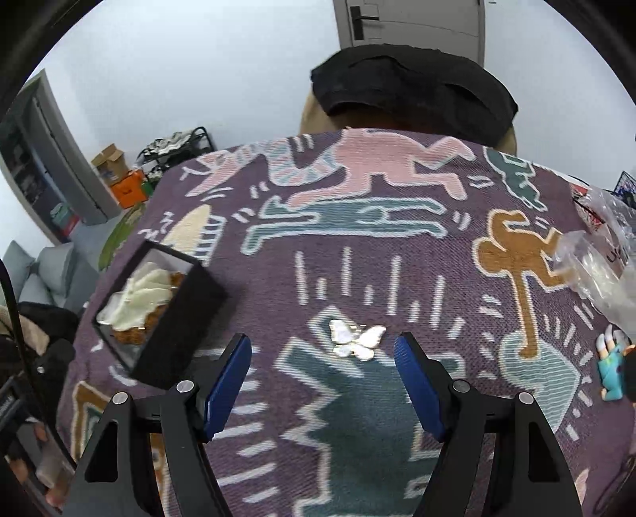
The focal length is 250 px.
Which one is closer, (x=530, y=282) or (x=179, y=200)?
(x=530, y=282)

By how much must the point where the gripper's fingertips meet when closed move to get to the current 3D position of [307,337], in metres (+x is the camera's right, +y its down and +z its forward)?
(-0.012, 0.015, 0.065)

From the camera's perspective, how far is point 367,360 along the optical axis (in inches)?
6.89

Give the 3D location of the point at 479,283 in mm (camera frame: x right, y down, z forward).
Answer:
(148, 9, 195)

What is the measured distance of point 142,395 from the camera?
17.3 centimetres

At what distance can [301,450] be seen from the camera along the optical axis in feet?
0.47

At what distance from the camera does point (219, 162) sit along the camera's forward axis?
14.32 inches

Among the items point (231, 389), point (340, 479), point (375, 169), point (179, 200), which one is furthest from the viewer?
point (179, 200)

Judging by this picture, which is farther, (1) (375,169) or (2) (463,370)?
(1) (375,169)

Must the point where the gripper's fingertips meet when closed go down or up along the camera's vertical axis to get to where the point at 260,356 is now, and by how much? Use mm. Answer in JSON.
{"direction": "down", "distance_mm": 31}

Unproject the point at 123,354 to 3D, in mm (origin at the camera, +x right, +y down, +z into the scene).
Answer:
(-187, 76, 165)

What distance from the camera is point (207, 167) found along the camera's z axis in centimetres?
36.8

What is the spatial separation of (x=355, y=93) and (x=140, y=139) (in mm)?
2019

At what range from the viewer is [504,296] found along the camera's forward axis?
0.600 ft

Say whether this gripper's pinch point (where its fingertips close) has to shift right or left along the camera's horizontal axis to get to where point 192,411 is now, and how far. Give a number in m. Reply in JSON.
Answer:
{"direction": "left", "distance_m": 0.043}

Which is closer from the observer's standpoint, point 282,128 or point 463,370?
point 463,370

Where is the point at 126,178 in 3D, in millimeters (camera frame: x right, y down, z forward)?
(-1819, -887, 1604)

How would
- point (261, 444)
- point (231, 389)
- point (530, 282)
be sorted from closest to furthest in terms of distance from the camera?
point (231, 389) < point (261, 444) < point (530, 282)

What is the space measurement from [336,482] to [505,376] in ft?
0.51

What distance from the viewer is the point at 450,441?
0.05 meters

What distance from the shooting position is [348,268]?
0.739 feet

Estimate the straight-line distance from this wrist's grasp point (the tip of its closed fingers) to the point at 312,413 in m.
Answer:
0.07

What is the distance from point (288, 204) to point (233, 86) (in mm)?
1497

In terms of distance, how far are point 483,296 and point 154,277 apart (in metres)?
0.30

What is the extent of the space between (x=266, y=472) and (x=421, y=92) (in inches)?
25.05

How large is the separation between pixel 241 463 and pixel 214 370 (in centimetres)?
12.4

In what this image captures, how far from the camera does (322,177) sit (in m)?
0.31
